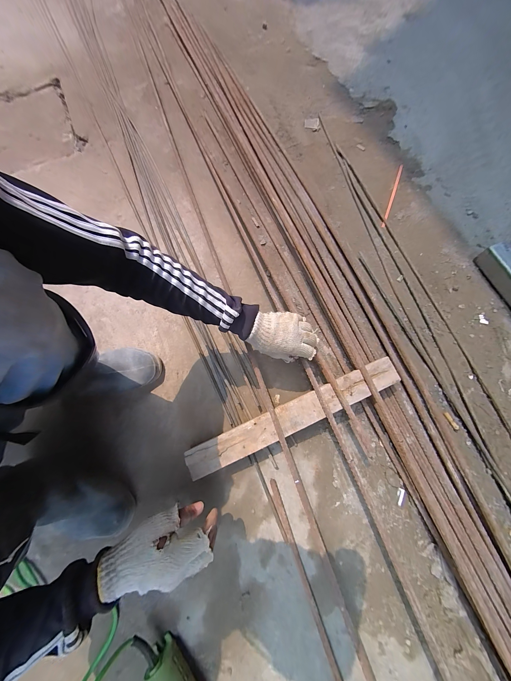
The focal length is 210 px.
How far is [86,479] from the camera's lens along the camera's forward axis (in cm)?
45.4

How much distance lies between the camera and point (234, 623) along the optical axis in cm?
43.0

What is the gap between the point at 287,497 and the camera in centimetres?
47.3

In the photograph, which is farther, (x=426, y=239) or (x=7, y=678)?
(x=426, y=239)

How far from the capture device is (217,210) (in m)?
0.709

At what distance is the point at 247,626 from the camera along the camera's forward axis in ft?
1.416

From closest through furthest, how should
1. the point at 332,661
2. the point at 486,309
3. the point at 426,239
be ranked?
the point at 332,661 → the point at 486,309 → the point at 426,239

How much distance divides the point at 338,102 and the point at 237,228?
971 mm

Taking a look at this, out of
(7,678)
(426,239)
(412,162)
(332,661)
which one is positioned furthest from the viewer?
(412,162)

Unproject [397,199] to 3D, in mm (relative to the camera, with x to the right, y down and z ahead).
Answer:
(490, -486, 741)

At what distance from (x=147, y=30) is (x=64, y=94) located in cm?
63.5

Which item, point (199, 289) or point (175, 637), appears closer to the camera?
point (199, 289)

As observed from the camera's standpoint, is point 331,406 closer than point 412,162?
Yes

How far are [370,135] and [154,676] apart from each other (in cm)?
167.3

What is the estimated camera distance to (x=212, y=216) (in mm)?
703

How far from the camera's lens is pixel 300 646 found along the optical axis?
42.3cm

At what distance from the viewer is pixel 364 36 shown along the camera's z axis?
1405 mm

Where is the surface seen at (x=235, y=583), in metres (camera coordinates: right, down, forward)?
(-0.040, 0.504, 0.444)

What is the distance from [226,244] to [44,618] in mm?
761

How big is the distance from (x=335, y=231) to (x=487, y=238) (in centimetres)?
46.9

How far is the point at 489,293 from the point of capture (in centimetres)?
61.1

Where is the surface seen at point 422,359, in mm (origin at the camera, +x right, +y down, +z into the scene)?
(428, 49, 548)

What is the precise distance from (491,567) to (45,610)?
72.8cm
